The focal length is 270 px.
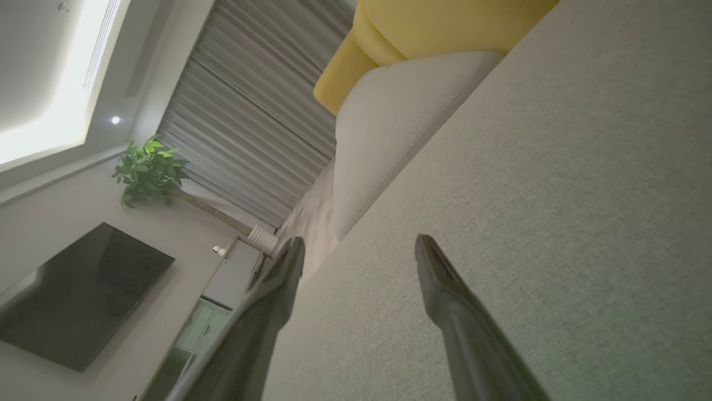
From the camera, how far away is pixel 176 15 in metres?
2.856

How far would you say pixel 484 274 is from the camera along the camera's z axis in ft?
0.636

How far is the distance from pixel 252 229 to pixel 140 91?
2.050 metres

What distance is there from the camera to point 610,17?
230 mm

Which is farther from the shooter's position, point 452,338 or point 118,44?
point 118,44

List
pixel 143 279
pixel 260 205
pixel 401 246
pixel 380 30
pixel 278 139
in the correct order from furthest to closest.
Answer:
pixel 260 205
pixel 278 139
pixel 143 279
pixel 380 30
pixel 401 246

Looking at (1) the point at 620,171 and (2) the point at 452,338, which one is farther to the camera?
(1) the point at 620,171

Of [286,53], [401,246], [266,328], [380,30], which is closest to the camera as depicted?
[266,328]

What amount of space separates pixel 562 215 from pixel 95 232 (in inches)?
128.52

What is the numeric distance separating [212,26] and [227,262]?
268.8 centimetres

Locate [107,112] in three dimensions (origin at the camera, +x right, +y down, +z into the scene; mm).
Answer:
(-2659, -1182, 2811)

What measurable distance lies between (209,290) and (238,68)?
2.620 m

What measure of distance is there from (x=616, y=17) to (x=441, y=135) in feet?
0.675

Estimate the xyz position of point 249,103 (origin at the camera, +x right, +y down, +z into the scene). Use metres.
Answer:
(-1.367, -1.522, 3.475)

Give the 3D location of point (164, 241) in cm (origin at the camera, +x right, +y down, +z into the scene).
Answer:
(-202.2, 19.2, 284.8)

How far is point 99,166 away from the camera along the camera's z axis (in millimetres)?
2951

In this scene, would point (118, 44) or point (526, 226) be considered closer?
point (526, 226)

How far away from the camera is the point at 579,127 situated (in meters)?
0.193

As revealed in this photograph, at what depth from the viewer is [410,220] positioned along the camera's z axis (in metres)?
0.309

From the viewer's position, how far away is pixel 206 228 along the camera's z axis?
10.982 feet

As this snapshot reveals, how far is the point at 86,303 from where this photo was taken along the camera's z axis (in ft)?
6.337

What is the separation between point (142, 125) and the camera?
3422 millimetres

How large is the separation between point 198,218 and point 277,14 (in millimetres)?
2560
